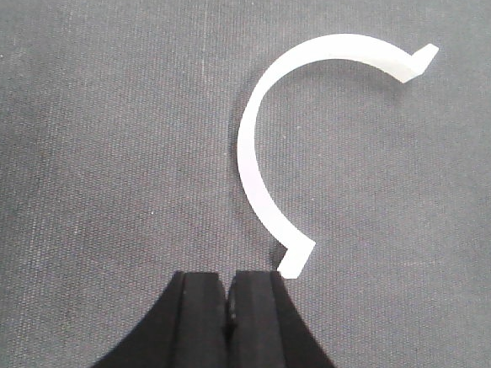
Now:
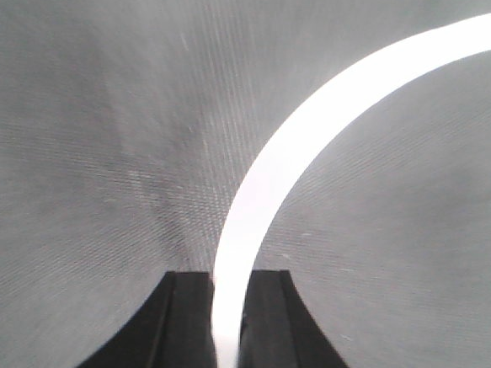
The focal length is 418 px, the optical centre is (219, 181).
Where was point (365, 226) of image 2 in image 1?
[338, 125]
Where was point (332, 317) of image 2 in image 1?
[308, 177]
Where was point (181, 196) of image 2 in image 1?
[230, 76]
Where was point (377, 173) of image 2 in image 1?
[350, 95]
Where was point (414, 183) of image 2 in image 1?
[371, 107]
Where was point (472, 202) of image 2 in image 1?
[402, 128]
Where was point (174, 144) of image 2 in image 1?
[234, 45]
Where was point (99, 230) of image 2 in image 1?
[174, 82]
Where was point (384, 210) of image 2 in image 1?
[351, 118]
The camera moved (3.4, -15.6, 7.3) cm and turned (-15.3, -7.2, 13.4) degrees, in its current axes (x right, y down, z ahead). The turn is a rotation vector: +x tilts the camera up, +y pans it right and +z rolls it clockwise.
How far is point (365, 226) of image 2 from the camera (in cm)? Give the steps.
Same point in image 1: (338, 125)
Lens distortion: small
Corrected for the turn = (338, 125) rotated by (15.3, 7.2, -13.4) degrees = (378, -38)
Disparity in y = -38 - 226 = -264 px
Pixels from centre = -38 - 181 = -219 px
Depth = (focal length * move down - pixels from centre * move ahead) / disparity = (418 * (-15.6) - (-219) * 7.3) / (-264) = (-6520.8 - (-1598.7)) / (-264) = -4922.1 / (-264) = 18.6 cm
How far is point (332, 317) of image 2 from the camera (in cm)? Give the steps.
Same point in image 1: (308, 177)
Lens distortion: small
Corrected for the turn = (308, 177) rotated by (15.3, 7.2, -13.4) degrees = (353, 32)
Disparity in y = 32 - 317 = -285 px
Pixels from centre = 32 - 181 = -149 px
Depth = (focal length * move down - pixels from centre * move ahead) / disparity = (418 * (-15.6) - (-149) * 7.3) / (-285) = (-6520.8 - (-1087.7)) / (-285) = -5433.1 / (-285) = 19.1 cm
